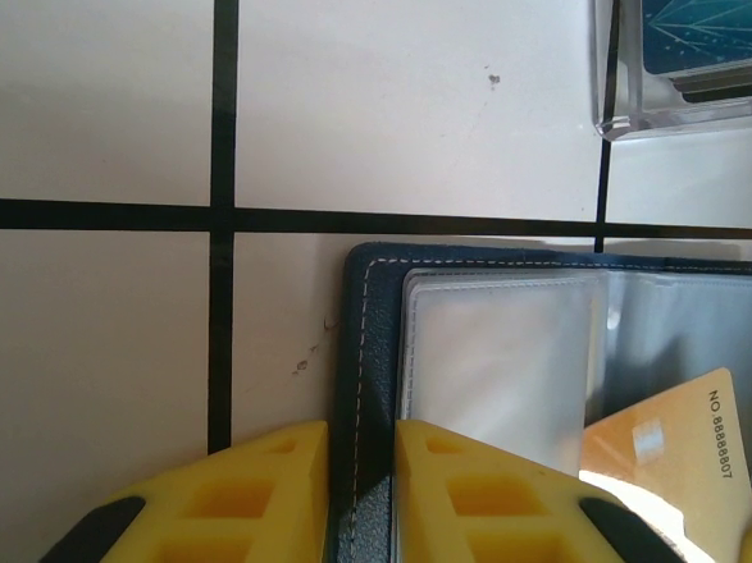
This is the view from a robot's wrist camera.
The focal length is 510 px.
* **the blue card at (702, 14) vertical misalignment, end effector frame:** Up: 0.07 m
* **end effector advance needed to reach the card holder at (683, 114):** 0.06 m
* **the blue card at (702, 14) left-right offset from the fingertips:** Right: 0.08 m
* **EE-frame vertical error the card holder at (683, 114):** Up: 0.05 m
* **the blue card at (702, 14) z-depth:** 0.11 m
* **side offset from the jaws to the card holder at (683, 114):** Right: 0.08 m
